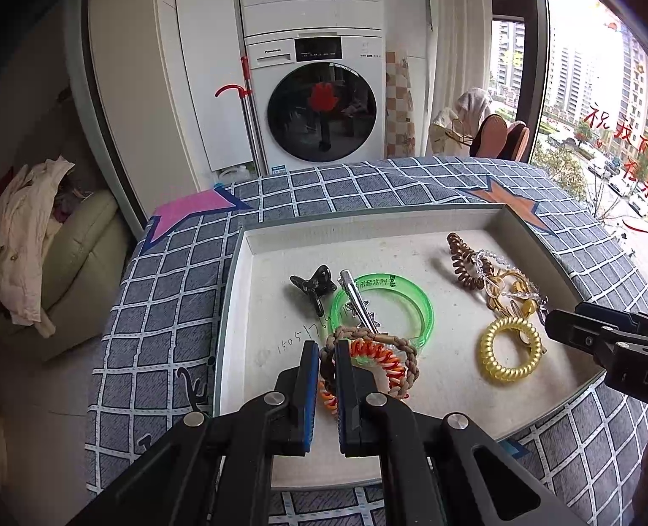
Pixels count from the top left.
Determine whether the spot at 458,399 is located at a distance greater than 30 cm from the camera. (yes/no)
No.

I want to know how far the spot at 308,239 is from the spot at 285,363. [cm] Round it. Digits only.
12

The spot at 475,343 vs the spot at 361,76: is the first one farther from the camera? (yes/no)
No.

